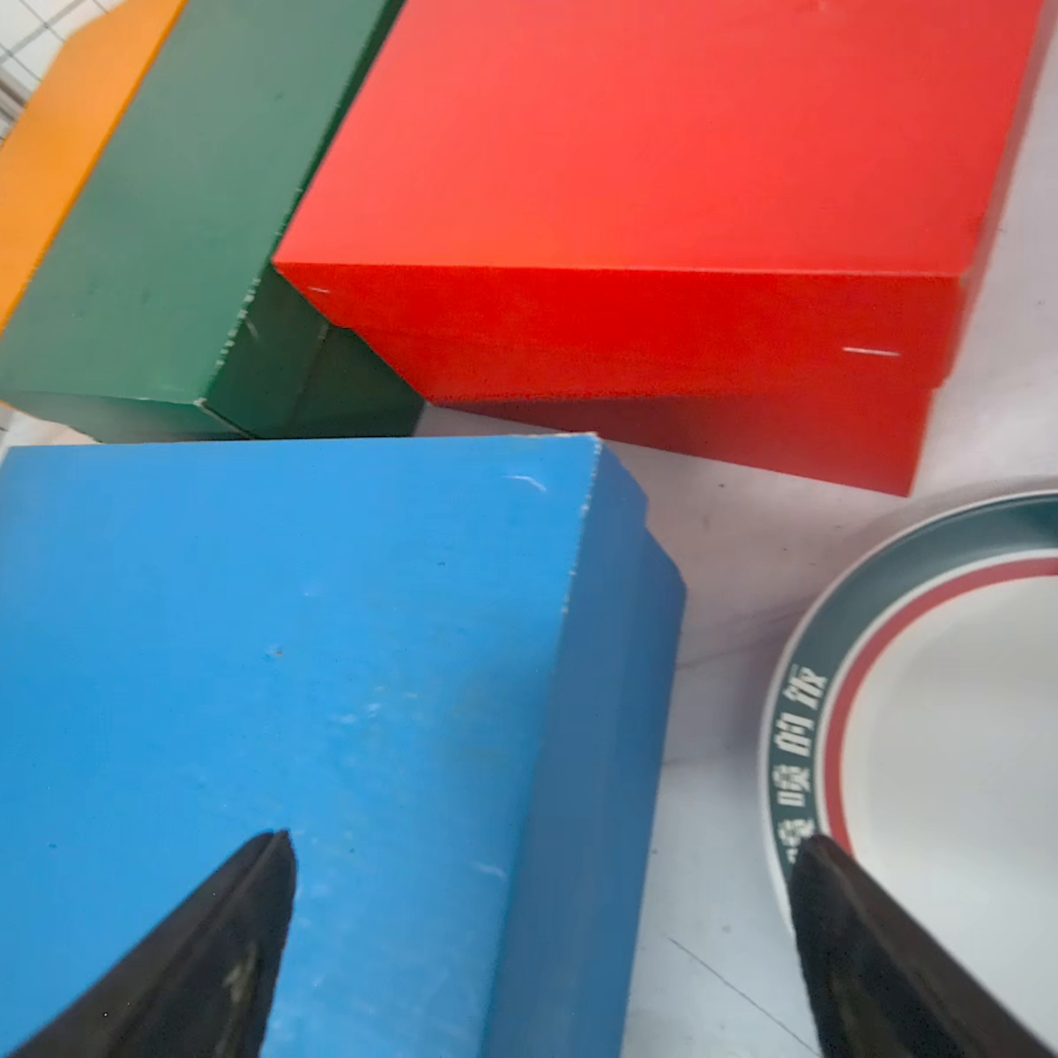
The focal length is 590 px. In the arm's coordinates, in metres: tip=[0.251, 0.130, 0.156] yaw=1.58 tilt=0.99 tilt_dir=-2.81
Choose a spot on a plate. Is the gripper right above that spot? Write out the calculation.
Plate: at (909, 569)
Spot straight below the gripper: (724, 849)
Gap right in the picture: about 0.075 m
Gap up in the picture: about 0.080 m
Picture right, in the arm's axes = (cos(yaw), sin(yaw)) = (cos(1.58), sin(1.58)) = (-0.009, 1.000)
Picture up, in the arm's axes = (-sin(yaw), cos(yaw)) = (-1.000, -0.009)
Move = gap right * picture right + gap up * picture up = 0.075 * (-0.009, 1.000) + 0.080 * (-1.000, -0.009) = (-0.081, 0.074) m
New position = tip + move = (0.251, 0.130) + (-0.081, 0.074) = (0.170, 0.204) m
Length of the move = sqrt((-0.081)^2 + 0.074^2) = 0.110 m
Lined up (within 0.02 m)? 0.110 >= 0.02, so no
